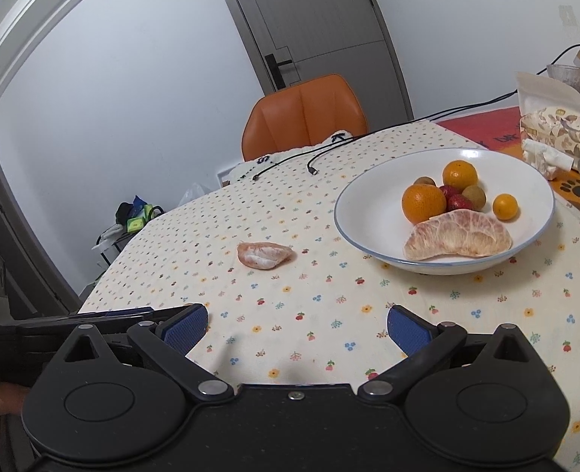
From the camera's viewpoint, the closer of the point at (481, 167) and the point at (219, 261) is the point at (481, 167).
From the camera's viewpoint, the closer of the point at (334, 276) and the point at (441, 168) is the point at (334, 276).
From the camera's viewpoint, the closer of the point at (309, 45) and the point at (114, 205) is the point at (309, 45).
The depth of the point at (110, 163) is 174.6 cm.
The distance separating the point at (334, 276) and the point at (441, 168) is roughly 18.1 cm.
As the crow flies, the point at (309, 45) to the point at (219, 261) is 162.3 cm.
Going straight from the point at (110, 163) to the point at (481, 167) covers 220.7 cm.
